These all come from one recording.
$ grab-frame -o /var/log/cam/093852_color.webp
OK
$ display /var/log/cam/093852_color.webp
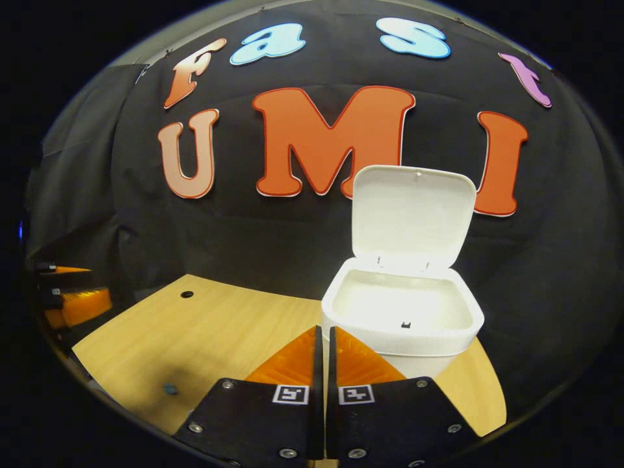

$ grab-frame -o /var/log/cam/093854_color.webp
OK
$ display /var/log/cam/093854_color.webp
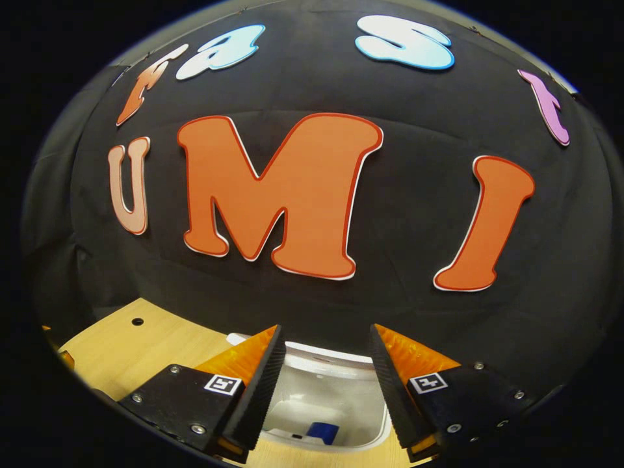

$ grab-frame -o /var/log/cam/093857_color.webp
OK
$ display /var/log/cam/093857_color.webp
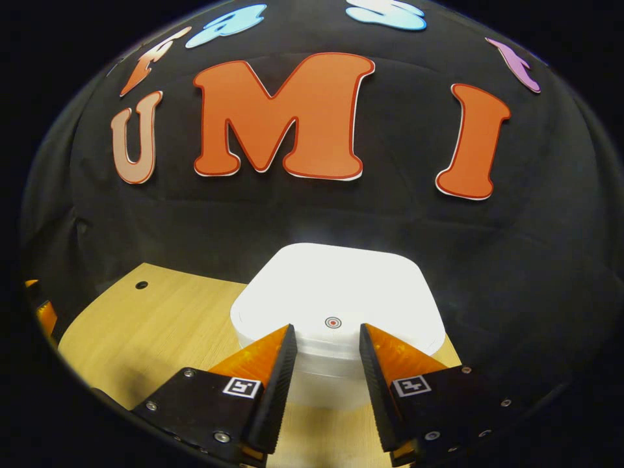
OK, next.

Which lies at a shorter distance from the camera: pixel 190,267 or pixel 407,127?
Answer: pixel 407,127
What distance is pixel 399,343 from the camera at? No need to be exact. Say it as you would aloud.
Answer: one hundred five millimetres
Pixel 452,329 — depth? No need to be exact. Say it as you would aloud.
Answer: four hundred ninety-five millimetres
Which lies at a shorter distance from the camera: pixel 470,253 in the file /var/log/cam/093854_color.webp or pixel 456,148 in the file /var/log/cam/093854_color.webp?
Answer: pixel 456,148 in the file /var/log/cam/093854_color.webp
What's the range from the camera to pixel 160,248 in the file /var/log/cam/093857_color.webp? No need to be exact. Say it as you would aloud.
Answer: five hundred seventy millimetres
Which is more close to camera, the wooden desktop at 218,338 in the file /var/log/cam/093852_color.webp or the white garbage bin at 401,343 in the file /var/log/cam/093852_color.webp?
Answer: the white garbage bin
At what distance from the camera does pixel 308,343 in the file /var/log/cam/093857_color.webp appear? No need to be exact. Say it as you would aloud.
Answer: one hundred forty-three millimetres
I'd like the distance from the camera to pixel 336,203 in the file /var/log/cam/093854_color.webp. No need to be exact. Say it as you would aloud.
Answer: two hundred ninety-seven millimetres
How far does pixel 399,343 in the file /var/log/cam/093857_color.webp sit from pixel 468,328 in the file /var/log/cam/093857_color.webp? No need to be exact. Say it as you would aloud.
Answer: six hundred twenty-five millimetres
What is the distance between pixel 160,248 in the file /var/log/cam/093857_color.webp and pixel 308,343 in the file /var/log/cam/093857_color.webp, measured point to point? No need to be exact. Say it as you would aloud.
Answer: six hundred seventy-two millimetres
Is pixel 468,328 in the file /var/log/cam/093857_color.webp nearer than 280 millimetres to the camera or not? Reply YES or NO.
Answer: NO
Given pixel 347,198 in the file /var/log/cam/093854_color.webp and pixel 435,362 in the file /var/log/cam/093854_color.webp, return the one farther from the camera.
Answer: pixel 347,198 in the file /var/log/cam/093854_color.webp
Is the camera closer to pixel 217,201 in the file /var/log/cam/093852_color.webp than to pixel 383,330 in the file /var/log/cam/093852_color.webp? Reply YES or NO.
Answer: NO
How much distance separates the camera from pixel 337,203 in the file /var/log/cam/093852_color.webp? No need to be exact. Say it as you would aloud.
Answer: four hundred fifty-nine millimetres
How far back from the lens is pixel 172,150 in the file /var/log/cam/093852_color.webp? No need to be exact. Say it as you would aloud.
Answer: four hundred eighty-seven millimetres
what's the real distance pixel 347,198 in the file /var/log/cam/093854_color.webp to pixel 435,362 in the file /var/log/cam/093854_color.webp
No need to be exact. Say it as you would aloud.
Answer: two hundred fifty-six millimetres
